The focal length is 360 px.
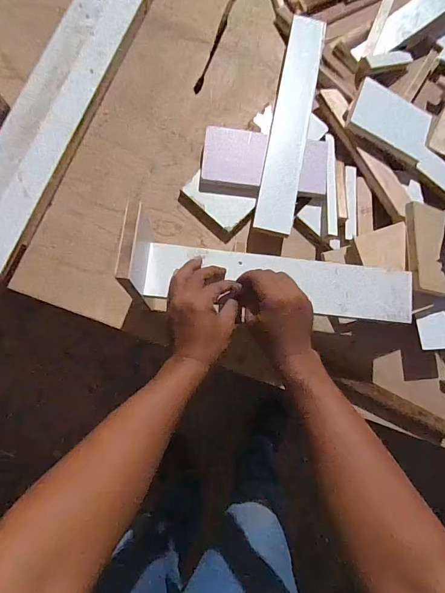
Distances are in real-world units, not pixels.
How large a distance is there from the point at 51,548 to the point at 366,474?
0.943 feet

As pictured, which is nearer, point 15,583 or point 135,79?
point 15,583

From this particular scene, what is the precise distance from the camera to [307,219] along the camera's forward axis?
656mm

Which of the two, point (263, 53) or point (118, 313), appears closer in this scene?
point (118, 313)

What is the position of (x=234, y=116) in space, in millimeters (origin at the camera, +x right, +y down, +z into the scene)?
(22, -335, 672)

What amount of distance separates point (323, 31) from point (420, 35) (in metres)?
0.212

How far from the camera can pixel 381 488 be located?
0.355m

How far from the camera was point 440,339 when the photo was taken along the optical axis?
59.3 centimetres

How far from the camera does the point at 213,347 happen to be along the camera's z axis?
0.449 meters

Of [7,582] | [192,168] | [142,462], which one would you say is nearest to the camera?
[7,582]

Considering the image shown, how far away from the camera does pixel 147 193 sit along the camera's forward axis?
0.642 metres

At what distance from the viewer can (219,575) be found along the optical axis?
2.002 feet

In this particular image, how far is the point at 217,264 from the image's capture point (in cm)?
52.4

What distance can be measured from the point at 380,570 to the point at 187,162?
632 mm

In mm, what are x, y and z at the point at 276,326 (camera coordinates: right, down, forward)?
(63, 35, 428)

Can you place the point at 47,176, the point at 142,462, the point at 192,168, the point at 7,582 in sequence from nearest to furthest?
the point at 7,582
the point at 142,462
the point at 47,176
the point at 192,168

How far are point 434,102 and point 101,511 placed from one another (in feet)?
2.844

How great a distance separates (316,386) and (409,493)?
13.2cm

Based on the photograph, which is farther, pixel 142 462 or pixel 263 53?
pixel 263 53

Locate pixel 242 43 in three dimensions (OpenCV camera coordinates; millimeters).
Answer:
(38, -491, 700)

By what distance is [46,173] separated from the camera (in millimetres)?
594

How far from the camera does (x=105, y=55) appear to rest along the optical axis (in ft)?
2.075

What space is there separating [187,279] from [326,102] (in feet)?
1.477
